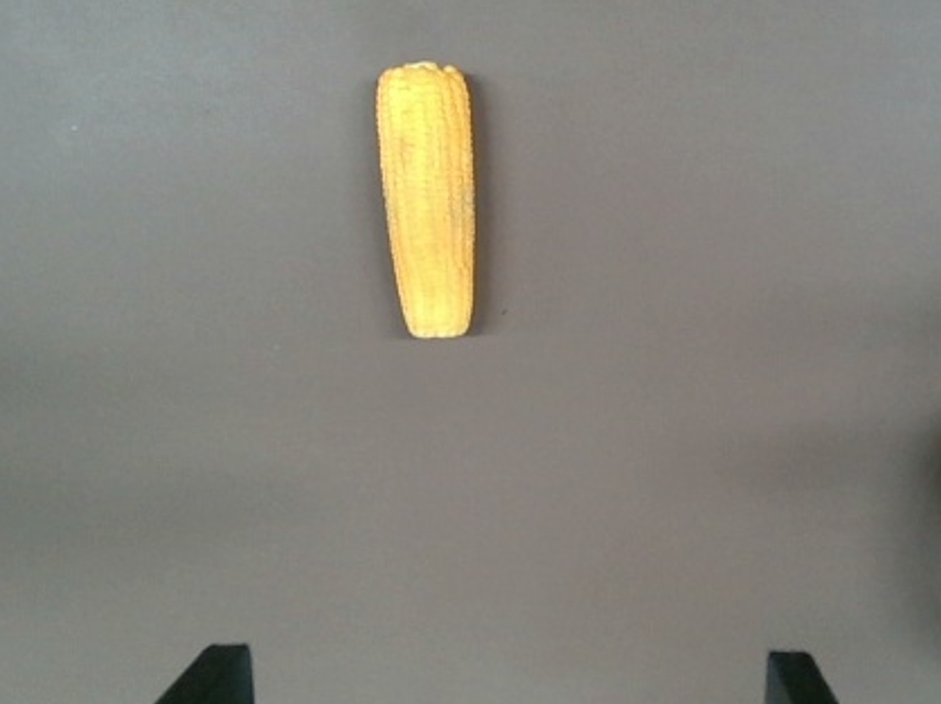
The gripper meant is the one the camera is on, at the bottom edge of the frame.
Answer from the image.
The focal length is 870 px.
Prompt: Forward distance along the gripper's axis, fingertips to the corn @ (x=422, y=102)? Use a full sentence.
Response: Along the tool axis, the corn @ (x=422, y=102) sits beyond the tool tip by 0.328 meters.

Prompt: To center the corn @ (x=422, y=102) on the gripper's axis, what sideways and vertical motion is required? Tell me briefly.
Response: The gripper should go 0.069 meters left and 0.159 meters up.

